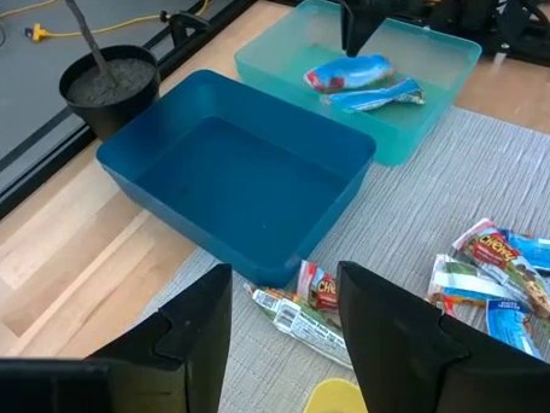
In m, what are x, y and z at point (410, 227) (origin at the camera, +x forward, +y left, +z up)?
(0.425, -0.141, -0.022)

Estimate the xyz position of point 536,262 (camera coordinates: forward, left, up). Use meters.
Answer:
(0.373, -0.233, -0.051)

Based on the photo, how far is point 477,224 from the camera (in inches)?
15.45

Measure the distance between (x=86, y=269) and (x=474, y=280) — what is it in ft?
1.27

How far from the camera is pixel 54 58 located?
232.8 centimetres

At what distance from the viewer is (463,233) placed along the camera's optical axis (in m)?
0.42

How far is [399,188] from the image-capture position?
456mm

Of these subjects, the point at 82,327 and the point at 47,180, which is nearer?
the point at 82,327

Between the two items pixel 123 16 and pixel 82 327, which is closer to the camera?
pixel 82 327

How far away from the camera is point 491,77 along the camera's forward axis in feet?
1.85

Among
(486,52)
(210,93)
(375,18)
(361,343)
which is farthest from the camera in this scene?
(486,52)

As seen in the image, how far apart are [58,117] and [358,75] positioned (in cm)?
194.8

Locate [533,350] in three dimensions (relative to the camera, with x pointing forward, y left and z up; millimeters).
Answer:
(326, -202, -114)

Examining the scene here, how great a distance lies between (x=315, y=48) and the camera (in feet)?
2.04

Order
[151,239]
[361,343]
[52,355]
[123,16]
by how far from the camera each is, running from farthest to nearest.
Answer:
1. [123,16]
2. [151,239]
3. [52,355]
4. [361,343]

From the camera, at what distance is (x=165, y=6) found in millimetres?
2564

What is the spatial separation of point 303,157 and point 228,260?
177 mm

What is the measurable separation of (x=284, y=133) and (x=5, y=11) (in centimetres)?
335.2

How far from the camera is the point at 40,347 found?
0.36 metres

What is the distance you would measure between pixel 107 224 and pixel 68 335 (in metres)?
0.13

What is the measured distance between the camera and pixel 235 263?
0.37 meters

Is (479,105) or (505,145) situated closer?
(505,145)

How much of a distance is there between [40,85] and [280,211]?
7.667 feet
